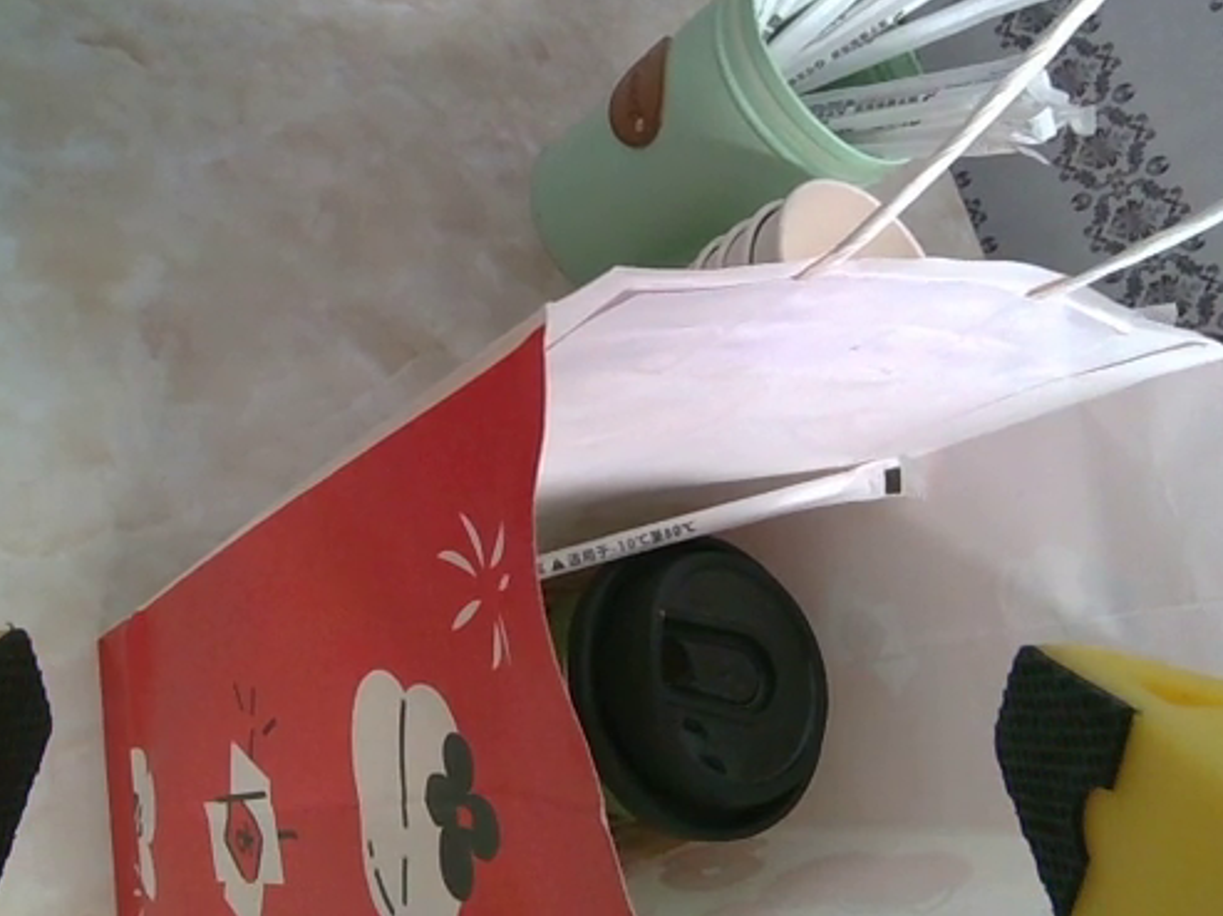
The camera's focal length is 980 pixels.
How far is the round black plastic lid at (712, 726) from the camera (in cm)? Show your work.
Physical span: about 8.1 cm
Endpoints: (655, 553), (748, 833)
Apparent span = sqrt((748 - 655)^2 + (833 - 553)^2) = 295 px
Distance = focal length * physical span / apparent span = 980 * 8.1 / 295 = 26.9 cm
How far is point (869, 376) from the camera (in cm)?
22.9
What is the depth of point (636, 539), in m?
0.292
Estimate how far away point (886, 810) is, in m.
0.302
